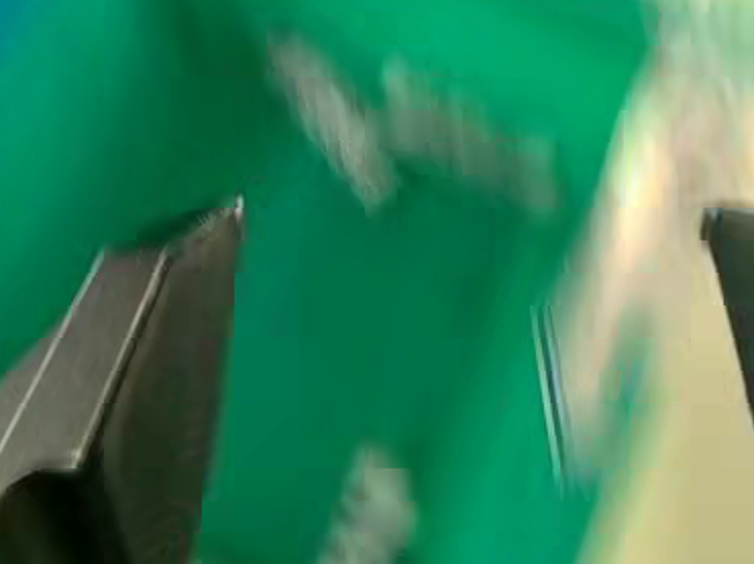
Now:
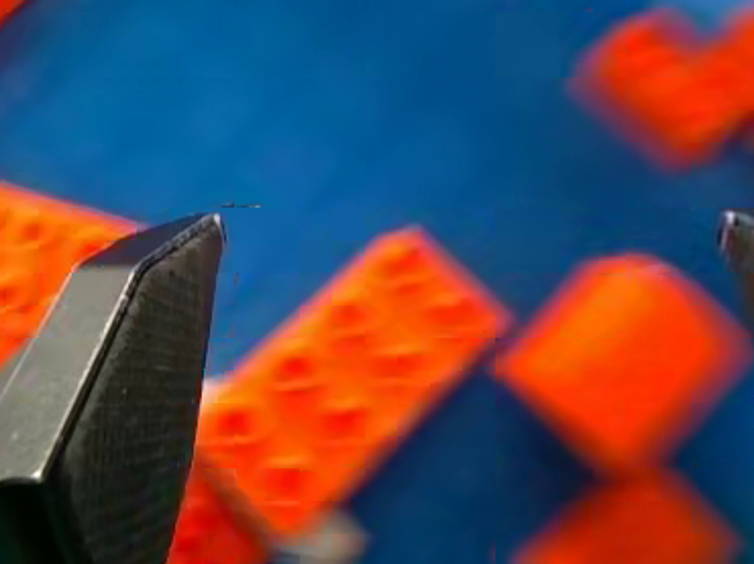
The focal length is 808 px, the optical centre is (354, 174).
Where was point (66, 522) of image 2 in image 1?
on the gripper
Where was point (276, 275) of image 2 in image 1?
out of view
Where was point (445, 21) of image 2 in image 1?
out of view
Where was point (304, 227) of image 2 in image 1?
out of view
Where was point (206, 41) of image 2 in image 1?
out of view
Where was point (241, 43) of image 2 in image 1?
out of view
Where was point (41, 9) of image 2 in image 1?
out of view
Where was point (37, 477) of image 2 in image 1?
on the gripper
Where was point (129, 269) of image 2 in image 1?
on the gripper
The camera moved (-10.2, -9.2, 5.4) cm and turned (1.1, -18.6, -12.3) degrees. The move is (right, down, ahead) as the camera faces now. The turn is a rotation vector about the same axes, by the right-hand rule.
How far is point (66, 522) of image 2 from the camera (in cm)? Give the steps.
In image 1: it moves with the camera, so can't triangulate
Estimated depth: about 5.9 cm
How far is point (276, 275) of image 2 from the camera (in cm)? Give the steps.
In image 1: out of view, so can't triangulate
Estimated depth: about 17.7 cm
